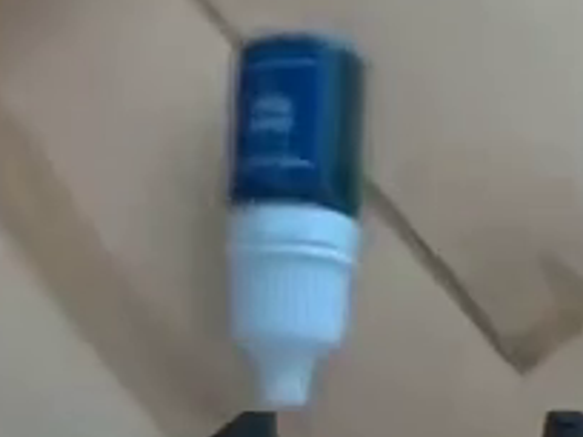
Where along the depth axis is the blue food coloring bottle near [287, 178], counting from the camera? Use a full sentence.
The blue food coloring bottle near [287, 178] appears at a camera distance of 12.0 cm.
depth of the spot at pixel [344, 192]
Use a full sentence.
By my estimate, the spot at pixel [344, 192] is 12.2 cm from the camera.
Distance of the spot at pixel [515, 158] from the lens? Use a full sentence.
The camera is separated from the spot at pixel [515, 158] by 13.9 cm.
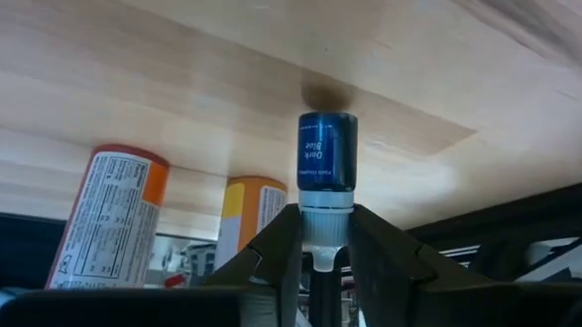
Where along the depth axis is the wooden tabletop near [182, 69], counting from the camera? Use a full sentence.
The wooden tabletop near [182, 69] appears at a camera distance of 9.3 cm.
depth of the food coloring bottle near [327, 159]
Use a full sentence.
By my estimate, the food coloring bottle near [327, 159] is 9.6 cm from the camera.
Distance of the spot at pixel [157, 171] from the lens? Use a full sentence.
The camera is separated from the spot at pixel [157, 171] by 14.9 cm.
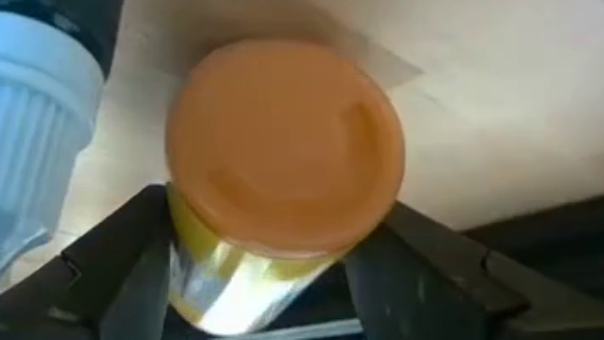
Where along the depth axis is the spot at pixel [489, 33], counting from the camera? Use a full sentence.
The spot at pixel [489, 33] appears at a camera distance of 8.4 cm.
depth of the yellow-orange bottle near [288, 147]
Use a full sentence.
By my estimate, the yellow-orange bottle near [288, 147] is 7.7 cm from the camera.
Distance of the dark blue bottle near [22, 2] from the lens? Use a full sentence.
The camera is separated from the dark blue bottle near [22, 2] by 4.6 cm.
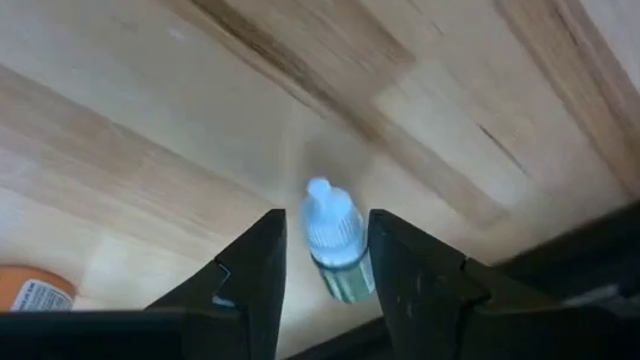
Where along the depth axis is the tiny white-capped bottle near [334, 244], counting from the camera? Use a full sentence.
The tiny white-capped bottle near [334, 244] appears at a camera distance of 11.3 cm.
depth of the spot at pixel [598, 28]
Use a full sentence.
By my estimate, the spot at pixel [598, 28] is 8.3 cm from the camera.
Distance of the orange bottle near [20, 288] from the lens? Use a full sentence.
The camera is separated from the orange bottle near [20, 288] by 13.2 cm.
